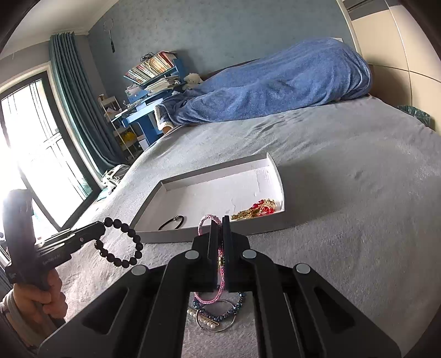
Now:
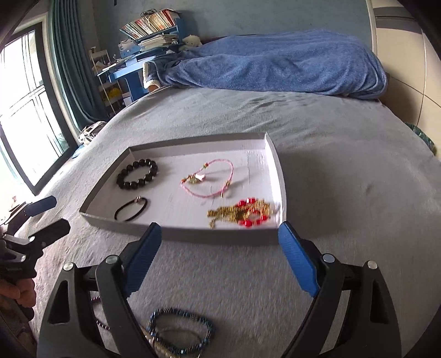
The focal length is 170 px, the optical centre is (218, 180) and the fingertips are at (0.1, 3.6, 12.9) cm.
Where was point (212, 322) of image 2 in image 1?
[243, 290]
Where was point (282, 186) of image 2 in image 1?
[281, 188]
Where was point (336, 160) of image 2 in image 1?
[328, 160]
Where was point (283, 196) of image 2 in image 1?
[281, 193]
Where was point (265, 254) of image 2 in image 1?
[276, 236]
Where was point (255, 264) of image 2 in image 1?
[270, 244]
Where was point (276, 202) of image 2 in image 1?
[279, 199]
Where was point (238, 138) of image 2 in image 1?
[247, 161]
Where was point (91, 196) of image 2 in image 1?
[134, 221]
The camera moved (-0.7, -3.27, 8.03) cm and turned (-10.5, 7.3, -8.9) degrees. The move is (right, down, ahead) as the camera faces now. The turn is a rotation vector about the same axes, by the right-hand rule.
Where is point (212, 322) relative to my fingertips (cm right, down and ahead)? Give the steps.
In image 1: (243, 290)
Lens distortion: too large to triangulate
Estimated depth ~ 11.9 cm
Right of the camera ~ -0.6 cm
Down from the camera ~ 13.4 cm
Offset = (right, down, depth) - fingertips = (-0.6, 13.4, 11.9) - (0.1, 3.6, 12.9) = (-0.7, 9.8, -1.0) cm
Between the fingers? no
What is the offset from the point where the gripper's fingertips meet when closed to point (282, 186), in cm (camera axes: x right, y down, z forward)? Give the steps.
In image 1: (281, 188)
Lens distortion: small
With the camera's turn undone = (281, 188) rotated by (10.5, -7.3, 8.9) degrees = (258, 165)
Shift in x = 258 - 282 = -24 px
Pixels from centre = 258 - 218 = 40 px
Depth = (focal length * move right - pixels from centre * move ahead) / shift = (170 * (-0.7) - 40 * 8.03) / (-24) = (-119 - 321.2) / (-24) = -440.2 / (-24) = 18.3 cm
Right of the camera ~ 7.3 cm
Down from the camera ~ 0.7 cm
Offset = (right, down, depth) - fingertips = (7.3, 0.7, 18.3) - (0.1, 3.6, 12.9) = (7.2, -2.9, 5.4) cm
Between the fingers? no
